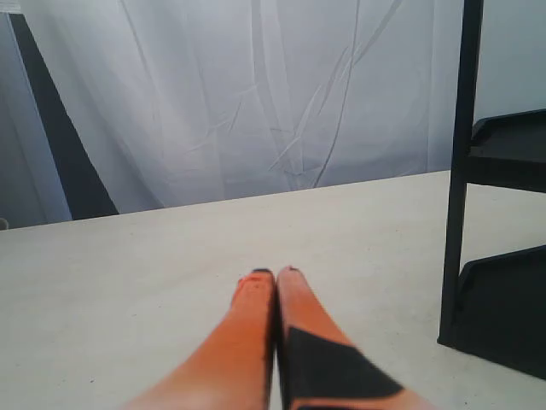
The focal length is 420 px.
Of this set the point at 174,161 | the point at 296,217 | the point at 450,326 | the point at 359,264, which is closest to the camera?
the point at 450,326

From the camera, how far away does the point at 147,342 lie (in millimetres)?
423

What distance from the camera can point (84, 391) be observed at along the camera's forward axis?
0.38 m

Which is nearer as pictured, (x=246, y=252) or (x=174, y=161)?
(x=246, y=252)

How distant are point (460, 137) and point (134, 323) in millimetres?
364

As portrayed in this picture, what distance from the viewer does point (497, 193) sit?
2.078 ft

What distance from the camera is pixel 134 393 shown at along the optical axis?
364 mm

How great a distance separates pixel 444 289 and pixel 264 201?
1.232 feet

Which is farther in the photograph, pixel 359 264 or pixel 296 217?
pixel 296 217

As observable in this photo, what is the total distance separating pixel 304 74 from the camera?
69.7 centimetres

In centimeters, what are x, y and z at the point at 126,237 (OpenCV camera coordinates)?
(-21.5, 7.6, 62.7)

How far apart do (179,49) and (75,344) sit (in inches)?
17.49

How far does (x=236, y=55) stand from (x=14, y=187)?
0.47 m

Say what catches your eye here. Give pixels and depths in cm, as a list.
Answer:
- black rack (460, 170): 31.8 cm
- white curtain (256, 95): 70.6 cm

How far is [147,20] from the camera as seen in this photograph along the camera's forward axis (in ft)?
2.09

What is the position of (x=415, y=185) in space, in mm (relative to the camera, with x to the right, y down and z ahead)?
(236, 0, 691)

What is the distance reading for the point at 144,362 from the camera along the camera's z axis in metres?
0.40

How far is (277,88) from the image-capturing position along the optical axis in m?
0.70
